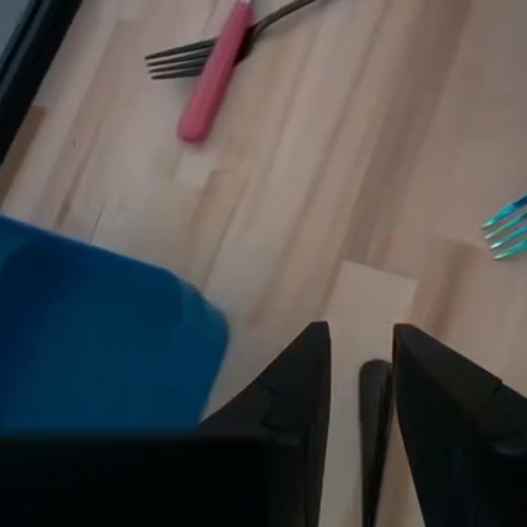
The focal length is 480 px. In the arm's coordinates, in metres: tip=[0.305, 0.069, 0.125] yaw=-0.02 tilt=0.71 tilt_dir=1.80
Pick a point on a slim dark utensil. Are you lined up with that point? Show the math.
Slim dark utensil: at (374, 417)
Spot straight below the gripper: (408, 393)
Offset right in the picture ≈ -0.017 m
Offset up in the picture ≈ -0.011 m
Picture right, in the arm's axes = (cos(yaw), sin(yaw)) = (cos(-0.02), sin(-0.02)) = (1.000, -0.020)
Picture up, in the arm's axes = (-sin(yaw), cos(yaw)) = (0.020, 1.000)
Move = offset right × picture right + offset up × picture up = -0.017 × (1.000, -0.020) + (-0.011) × (0.020, 1.000) = (-0.017, -0.011) m
Goal = tip + move = (0.305, 0.069) + (-0.017, -0.011) = (0.288, 0.058) m
Length of the move = √((-0.017)² + (-0.011)²) = 0.02025 m
Lined up (within 0.02 m)? 0.02025 ≥ 0.02, so no
